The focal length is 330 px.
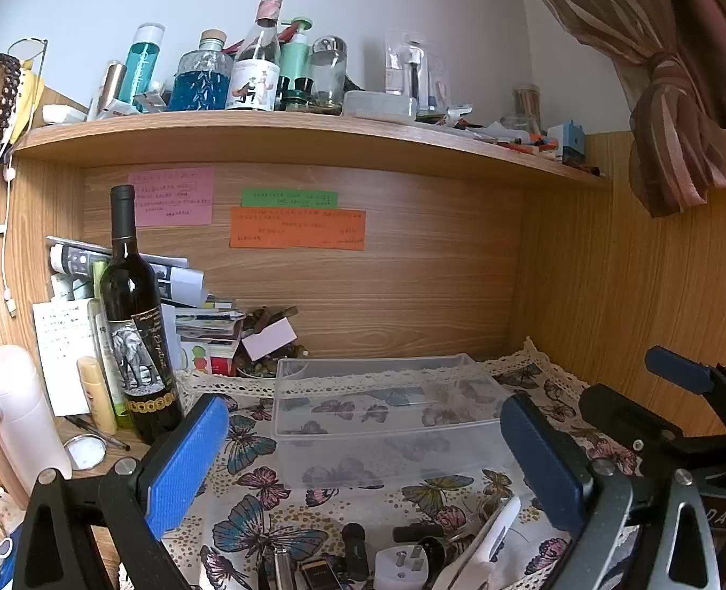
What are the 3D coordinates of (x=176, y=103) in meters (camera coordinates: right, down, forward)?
(-0.180, -0.186, 0.240)

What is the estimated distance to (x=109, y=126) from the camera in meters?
0.20

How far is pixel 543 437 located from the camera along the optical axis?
7.7 centimetres

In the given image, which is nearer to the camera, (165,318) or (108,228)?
(165,318)

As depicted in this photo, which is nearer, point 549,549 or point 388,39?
point 549,549

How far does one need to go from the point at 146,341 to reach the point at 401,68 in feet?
1.64

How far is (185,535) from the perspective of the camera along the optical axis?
7.27 inches

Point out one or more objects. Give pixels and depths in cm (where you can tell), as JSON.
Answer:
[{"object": "shelf", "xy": [285, 139], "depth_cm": 29.2}, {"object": "white bottle", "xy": [17, 417]}, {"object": "dark wine bottle", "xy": [137, 326], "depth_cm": 26.8}, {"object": "white plug", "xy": [402, 565], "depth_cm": 17.1}, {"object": "clear plastic bin", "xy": [380, 417]}, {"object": "butterfly cloth", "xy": [257, 524], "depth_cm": 21.9}]

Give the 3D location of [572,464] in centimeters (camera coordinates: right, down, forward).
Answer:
(5.3, 4.3, 6.3)

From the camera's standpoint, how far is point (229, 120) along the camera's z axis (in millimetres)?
231

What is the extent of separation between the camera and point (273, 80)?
26.4 cm

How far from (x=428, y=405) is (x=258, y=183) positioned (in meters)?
0.40

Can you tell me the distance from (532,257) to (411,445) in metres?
0.44

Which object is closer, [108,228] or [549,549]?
[549,549]

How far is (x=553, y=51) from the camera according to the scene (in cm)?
45.1

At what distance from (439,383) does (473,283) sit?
0.20 meters

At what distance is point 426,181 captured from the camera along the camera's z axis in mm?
512

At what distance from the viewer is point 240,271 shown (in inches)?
18.45
